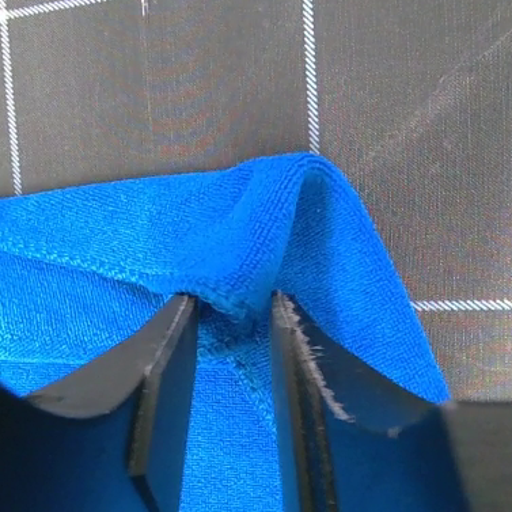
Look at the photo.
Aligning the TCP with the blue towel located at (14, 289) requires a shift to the left.
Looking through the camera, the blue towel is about 180 mm away.
